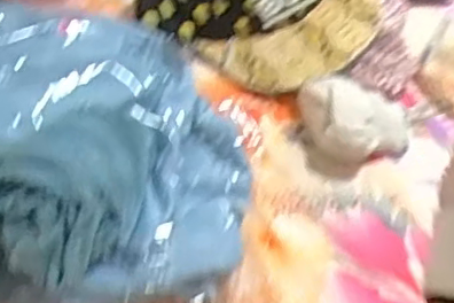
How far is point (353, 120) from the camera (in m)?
0.673
